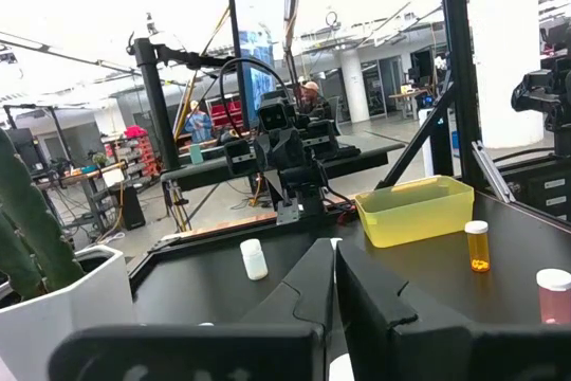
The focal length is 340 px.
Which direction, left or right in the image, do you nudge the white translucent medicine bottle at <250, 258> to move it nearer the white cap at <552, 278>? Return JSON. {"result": "right"}
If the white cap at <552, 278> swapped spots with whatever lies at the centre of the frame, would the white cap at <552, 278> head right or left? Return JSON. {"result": "left"}
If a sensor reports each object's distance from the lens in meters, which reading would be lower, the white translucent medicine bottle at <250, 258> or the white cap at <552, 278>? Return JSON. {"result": "the white cap"}
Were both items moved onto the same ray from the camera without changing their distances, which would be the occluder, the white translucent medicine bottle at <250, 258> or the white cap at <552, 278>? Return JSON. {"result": "the white cap"}
